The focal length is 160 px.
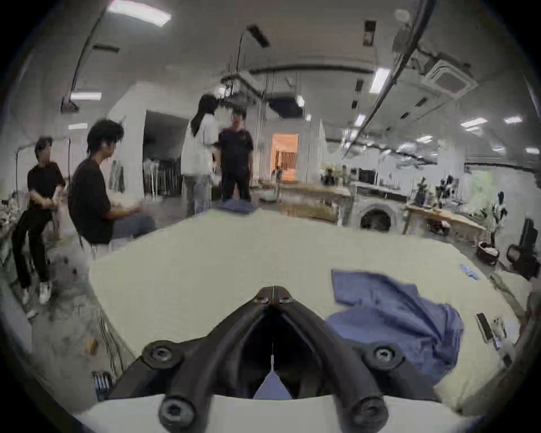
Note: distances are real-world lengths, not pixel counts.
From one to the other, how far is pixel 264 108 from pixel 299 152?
7.974 feet

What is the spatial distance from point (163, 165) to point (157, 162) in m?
0.266

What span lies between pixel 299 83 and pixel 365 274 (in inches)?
333.64

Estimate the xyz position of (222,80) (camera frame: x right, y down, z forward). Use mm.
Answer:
(-1499, -4221, 3620)

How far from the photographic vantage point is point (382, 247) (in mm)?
757

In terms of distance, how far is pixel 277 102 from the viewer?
183.02 inches

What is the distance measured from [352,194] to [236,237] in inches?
52.38

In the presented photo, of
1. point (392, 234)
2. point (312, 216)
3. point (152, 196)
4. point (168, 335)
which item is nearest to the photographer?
point (168, 335)

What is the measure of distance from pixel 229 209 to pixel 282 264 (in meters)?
0.625

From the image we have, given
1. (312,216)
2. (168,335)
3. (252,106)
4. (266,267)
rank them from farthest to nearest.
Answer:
(252,106)
(312,216)
(266,267)
(168,335)

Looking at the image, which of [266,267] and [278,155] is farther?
[278,155]

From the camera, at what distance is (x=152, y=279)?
0.382 meters

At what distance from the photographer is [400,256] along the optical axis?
2.157 ft

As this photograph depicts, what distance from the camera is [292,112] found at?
5323mm

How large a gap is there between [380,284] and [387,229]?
4.358 ft

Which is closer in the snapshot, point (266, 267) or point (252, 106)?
point (266, 267)

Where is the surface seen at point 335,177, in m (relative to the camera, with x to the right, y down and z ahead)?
(1.209, -0.751, 2.810)

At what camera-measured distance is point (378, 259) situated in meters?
0.635

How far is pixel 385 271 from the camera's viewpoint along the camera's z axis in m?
0.545

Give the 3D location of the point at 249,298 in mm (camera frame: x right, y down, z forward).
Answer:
(-58, 222, 402)

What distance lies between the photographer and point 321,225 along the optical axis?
3.400ft

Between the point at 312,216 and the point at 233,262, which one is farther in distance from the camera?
the point at 312,216

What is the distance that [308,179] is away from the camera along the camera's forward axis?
638.4cm
